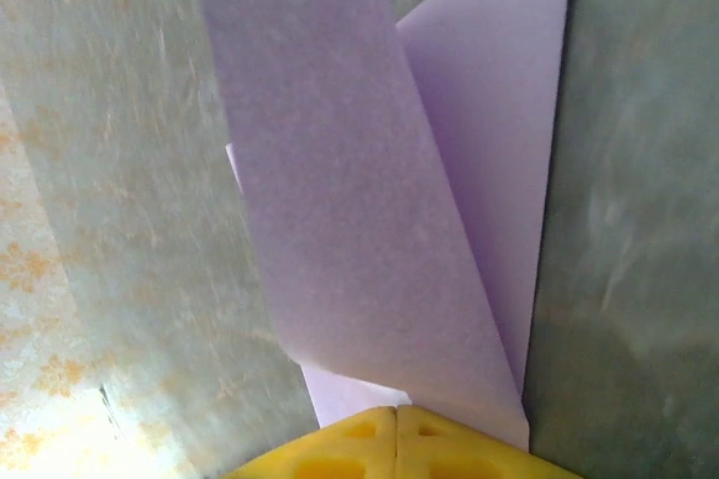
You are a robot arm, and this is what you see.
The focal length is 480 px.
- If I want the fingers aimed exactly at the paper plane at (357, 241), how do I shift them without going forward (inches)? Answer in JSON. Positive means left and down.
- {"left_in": 0.2, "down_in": -1.8}
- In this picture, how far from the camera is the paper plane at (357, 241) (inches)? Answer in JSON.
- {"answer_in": 2.4}
